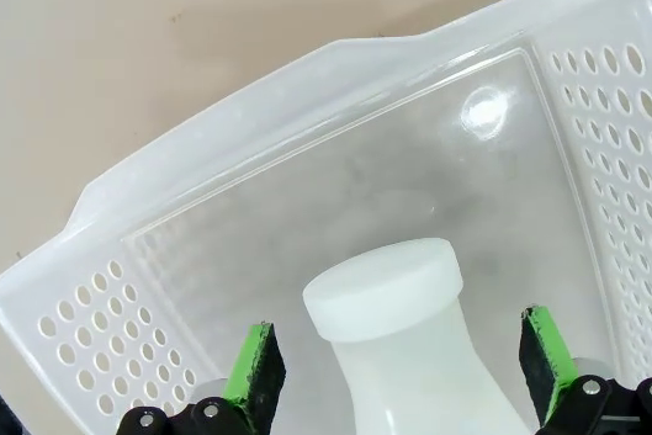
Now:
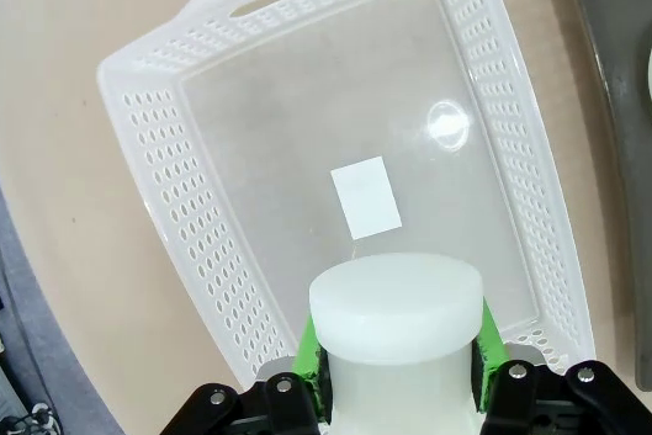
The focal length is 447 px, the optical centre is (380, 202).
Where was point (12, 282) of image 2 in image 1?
hidden
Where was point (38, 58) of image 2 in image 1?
out of view
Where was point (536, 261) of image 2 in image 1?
hidden
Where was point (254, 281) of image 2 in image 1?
out of view
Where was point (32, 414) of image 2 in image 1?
out of view
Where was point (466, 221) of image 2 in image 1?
hidden
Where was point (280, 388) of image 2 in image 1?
on the gripper
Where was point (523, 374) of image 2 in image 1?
on the gripper
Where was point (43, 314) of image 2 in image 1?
hidden
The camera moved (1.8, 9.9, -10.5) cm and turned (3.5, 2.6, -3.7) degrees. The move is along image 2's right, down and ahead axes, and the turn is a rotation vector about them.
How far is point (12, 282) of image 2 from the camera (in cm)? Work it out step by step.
Same point in image 1: hidden, so can't triangulate
Depth by eye ≈ 120.6 cm
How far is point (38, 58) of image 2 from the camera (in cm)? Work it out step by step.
Same point in image 1: out of view, so can't triangulate
Depth by eye ≈ 26.4 cm
